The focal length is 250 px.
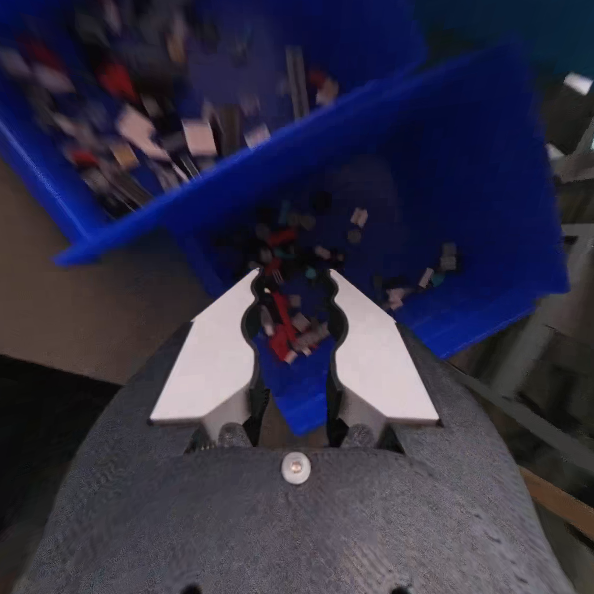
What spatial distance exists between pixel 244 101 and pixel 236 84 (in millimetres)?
16

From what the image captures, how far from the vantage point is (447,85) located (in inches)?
7.70

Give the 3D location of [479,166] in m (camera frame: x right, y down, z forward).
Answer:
(0.173, -0.124, 0.236)

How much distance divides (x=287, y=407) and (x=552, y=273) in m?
0.275

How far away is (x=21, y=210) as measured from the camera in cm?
23.6

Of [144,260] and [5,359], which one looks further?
[5,359]

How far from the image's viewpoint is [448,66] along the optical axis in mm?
168

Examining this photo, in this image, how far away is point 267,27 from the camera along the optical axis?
22.9 cm

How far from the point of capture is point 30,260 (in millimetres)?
246

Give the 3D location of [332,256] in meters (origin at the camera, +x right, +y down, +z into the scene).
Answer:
(0.039, -0.046, 0.278)

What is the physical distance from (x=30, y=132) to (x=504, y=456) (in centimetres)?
34.5

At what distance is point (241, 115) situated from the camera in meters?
0.241

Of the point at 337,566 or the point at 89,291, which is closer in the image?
the point at 337,566

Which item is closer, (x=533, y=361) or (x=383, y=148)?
(x=383, y=148)

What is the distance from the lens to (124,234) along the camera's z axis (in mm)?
182

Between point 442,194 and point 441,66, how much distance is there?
146mm

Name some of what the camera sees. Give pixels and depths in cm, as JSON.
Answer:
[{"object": "smaller blue bin", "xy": [482, 192], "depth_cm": 24.7}]

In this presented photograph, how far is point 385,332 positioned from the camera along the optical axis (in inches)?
3.61
